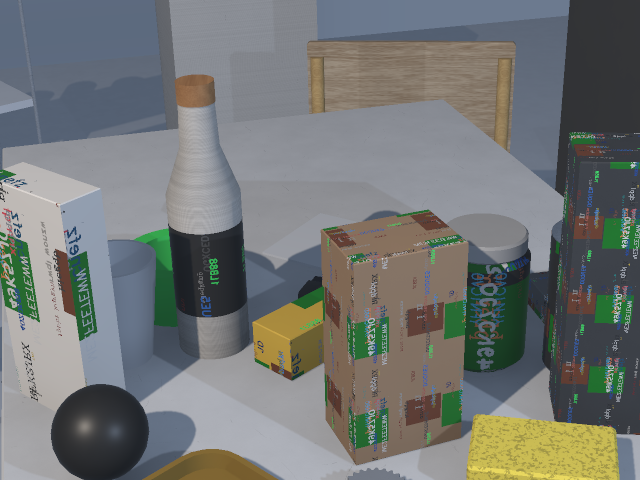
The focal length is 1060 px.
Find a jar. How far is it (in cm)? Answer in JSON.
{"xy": [494, 290], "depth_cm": 81.2}
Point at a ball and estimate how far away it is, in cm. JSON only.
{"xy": [99, 432], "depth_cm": 70.1}
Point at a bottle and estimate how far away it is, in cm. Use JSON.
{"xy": [206, 231], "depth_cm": 82.8}
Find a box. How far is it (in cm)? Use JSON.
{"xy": [57, 284], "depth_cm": 74.7}
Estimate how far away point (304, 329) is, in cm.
84.3
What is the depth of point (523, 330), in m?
0.848
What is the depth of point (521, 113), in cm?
431.1
